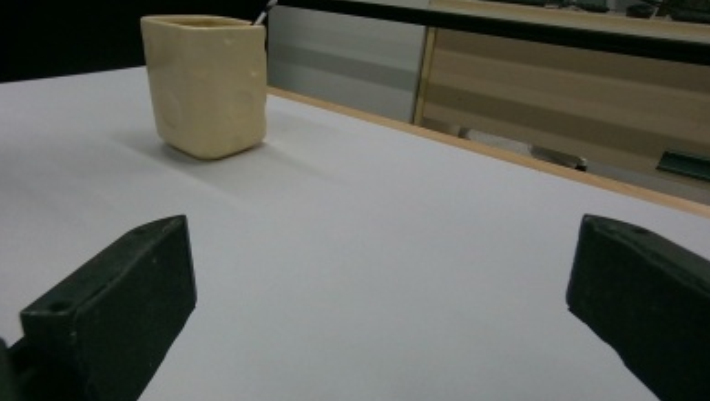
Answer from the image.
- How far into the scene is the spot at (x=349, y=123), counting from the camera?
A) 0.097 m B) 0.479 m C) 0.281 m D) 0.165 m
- B) 0.479 m
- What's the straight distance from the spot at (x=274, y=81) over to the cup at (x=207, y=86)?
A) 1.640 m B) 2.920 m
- A) 1.640 m
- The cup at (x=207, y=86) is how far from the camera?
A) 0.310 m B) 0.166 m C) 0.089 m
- A) 0.310 m
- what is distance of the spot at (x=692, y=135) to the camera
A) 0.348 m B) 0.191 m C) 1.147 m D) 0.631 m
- C) 1.147 m
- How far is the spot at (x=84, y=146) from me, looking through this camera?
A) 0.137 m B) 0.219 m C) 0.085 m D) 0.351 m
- D) 0.351 m
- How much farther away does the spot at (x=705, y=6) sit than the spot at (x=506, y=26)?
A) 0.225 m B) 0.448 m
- B) 0.448 m
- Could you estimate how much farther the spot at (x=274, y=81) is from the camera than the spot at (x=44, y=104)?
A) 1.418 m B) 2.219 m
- A) 1.418 m
